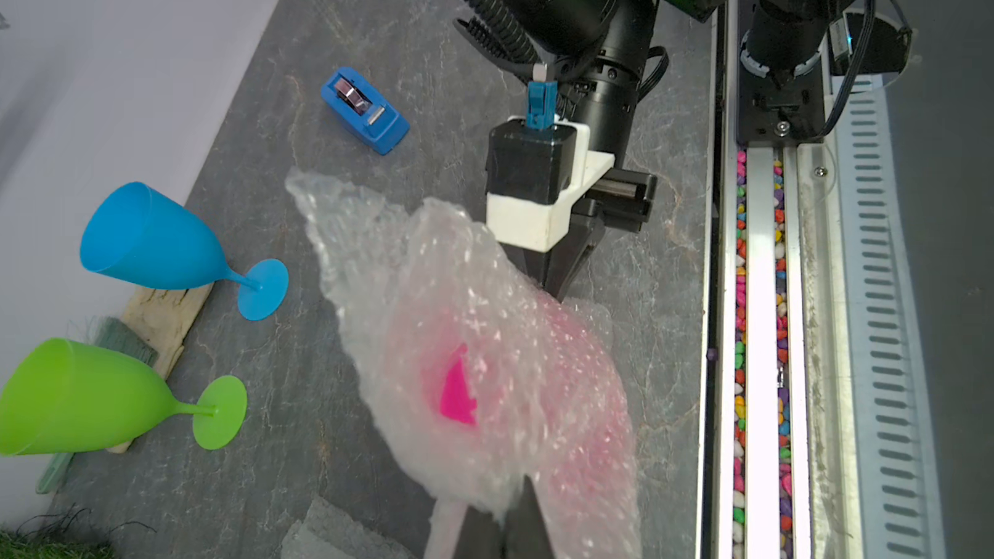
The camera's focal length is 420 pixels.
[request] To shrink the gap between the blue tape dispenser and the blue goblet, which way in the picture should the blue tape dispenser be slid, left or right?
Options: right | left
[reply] left
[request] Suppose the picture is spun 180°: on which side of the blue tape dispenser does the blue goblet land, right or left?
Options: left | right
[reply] right
